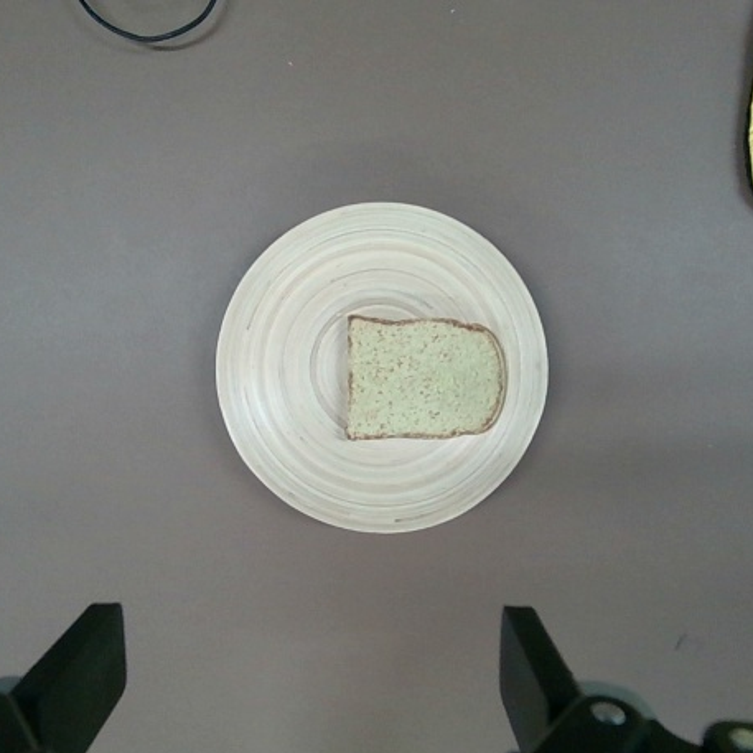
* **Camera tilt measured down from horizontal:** 86°
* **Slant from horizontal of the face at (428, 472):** 18°
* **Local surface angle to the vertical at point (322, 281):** 73°
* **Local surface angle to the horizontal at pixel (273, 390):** 18°
